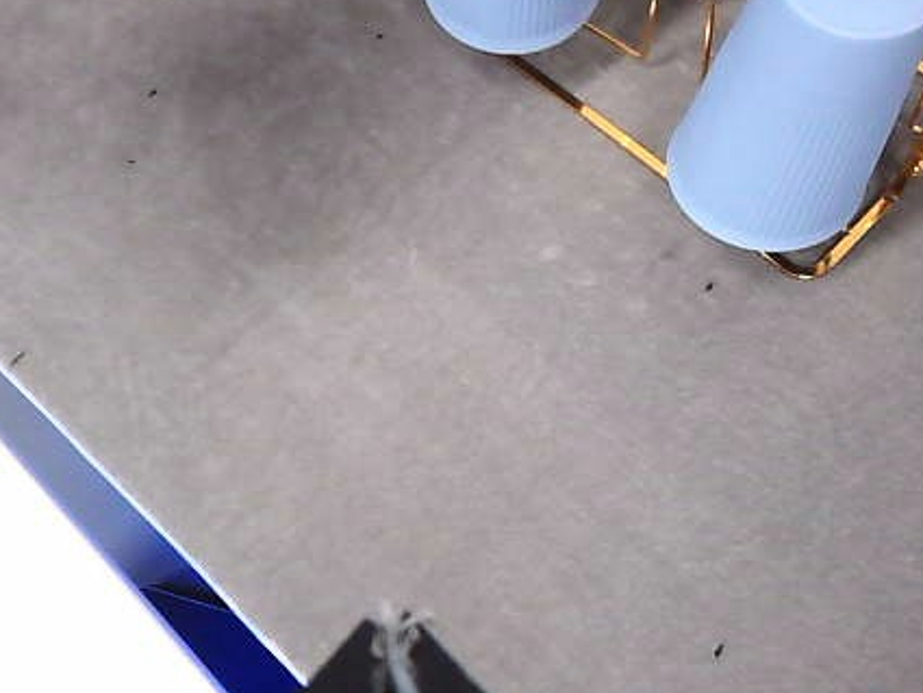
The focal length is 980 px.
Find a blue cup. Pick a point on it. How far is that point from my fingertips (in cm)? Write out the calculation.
Where the fingertips would meet: at (407, 688), depth ~ 12.3 cm
Blue cup: at (780, 140), depth ~ 35.6 cm
Ahead = object depth - fingertip depth = 35.6 - 12.3 = 23.3 cm
Right of the fingertips ~ 13.7 cm
Down from the fingertips ~ -14.3 cm
Distance = sqrt(ahead**2 + right**2 + down**2) = sqrt(23.3**2 + 13.7**2 + (-14.3)**2) = 30.6 cm
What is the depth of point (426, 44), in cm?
50.1
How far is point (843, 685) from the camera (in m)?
0.393
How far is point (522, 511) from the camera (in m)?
0.427
